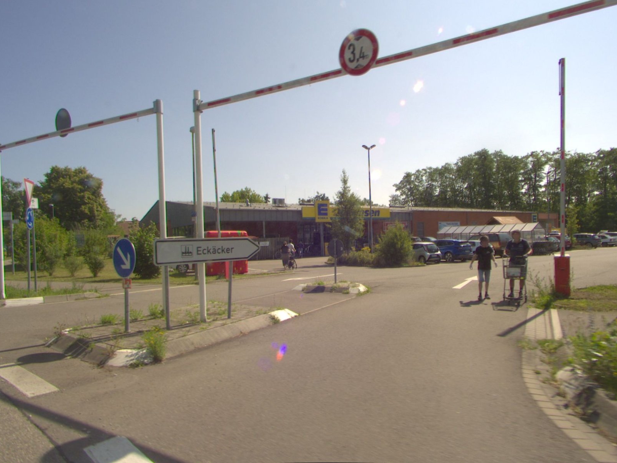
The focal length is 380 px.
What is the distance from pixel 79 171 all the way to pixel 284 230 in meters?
31.7

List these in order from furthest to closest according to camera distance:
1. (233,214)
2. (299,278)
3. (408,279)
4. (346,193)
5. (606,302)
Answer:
(233,214) → (346,193) → (299,278) → (408,279) → (606,302)

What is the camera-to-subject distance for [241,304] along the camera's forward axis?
9458 millimetres

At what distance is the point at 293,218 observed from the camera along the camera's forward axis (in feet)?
123

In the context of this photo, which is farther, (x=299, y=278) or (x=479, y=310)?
(x=299, y=278)

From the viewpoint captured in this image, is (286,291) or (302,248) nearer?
(286,291)

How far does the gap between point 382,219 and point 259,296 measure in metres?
34.2

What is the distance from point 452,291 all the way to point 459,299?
1553mm

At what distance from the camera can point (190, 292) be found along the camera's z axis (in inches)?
472

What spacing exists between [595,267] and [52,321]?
21732mm

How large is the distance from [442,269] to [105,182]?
49.6m

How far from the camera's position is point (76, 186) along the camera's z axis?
5095 cm

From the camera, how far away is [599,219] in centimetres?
7615

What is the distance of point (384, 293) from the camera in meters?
10.9

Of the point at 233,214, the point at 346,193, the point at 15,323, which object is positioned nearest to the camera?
the point at 15,323

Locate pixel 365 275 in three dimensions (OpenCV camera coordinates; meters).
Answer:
(2.70, 1.99, 17.51)

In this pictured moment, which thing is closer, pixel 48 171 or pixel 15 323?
pixel 15 323

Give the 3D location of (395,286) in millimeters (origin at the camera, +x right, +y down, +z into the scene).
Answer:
(2932, 1781, 12553)

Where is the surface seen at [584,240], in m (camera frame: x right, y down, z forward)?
(28.93, 0.92, 38.36)

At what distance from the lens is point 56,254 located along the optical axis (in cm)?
2001

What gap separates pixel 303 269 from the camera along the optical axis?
23583mm

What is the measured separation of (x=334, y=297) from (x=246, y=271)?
10.5m

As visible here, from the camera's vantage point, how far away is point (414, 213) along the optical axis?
179ft
